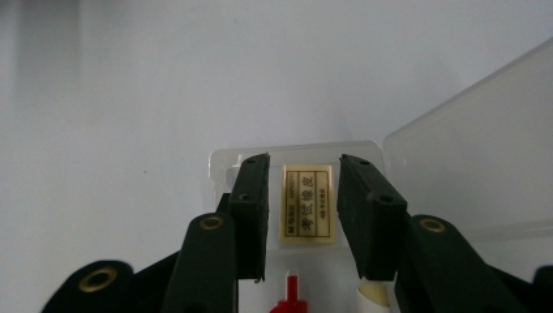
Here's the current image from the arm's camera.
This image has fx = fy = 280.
How far off is point (140,171) from whoever took this picture? Reply in plain English. Answer: Its depth is about 14 cm.
How far away from the viewer does point (450,80) sit? Reply in plain English. Answer: Somewhere near 15 cm.
which is deeper point (330,128) or the cream eraser at (308,206)
Reply in plain English. Answer: The farther one is point (330,128).
